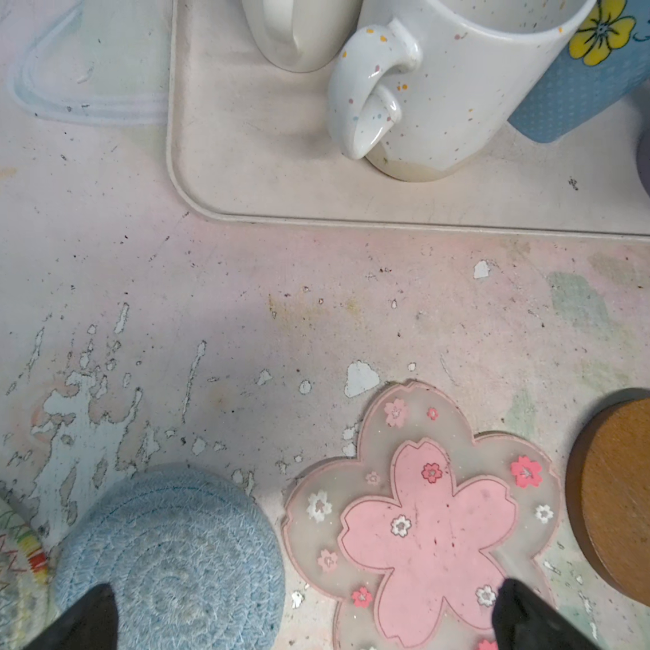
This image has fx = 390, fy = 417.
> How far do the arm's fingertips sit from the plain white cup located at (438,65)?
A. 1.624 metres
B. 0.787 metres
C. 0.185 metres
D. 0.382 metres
C. 0.185 metres
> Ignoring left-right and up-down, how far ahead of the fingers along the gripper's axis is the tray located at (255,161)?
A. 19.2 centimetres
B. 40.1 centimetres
A. 19.2 centimetres
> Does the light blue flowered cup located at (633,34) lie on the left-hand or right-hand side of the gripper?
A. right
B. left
A. right
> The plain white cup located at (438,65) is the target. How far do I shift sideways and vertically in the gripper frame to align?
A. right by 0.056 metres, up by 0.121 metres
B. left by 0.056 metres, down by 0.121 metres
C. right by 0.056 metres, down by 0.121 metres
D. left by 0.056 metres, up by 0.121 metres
A. right by 0.056 metres, up by 0.121 metres
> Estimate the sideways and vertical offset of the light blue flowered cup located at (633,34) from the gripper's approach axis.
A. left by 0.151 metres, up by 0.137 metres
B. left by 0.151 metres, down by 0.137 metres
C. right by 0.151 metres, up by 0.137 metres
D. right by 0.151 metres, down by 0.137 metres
C. right by 0.151 metres, up by 0.137 metres
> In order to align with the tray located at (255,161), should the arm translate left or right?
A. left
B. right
A. left
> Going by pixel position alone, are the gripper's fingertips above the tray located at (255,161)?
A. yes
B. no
B. no
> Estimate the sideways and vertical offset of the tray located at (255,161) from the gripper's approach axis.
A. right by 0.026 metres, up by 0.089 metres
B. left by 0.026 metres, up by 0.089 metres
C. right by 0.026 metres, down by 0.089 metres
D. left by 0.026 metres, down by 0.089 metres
B. left by 0.026 metres, up by 0.089 metres
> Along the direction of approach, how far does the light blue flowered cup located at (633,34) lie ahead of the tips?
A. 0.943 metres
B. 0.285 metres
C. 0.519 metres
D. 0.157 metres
D. 0.157 metres
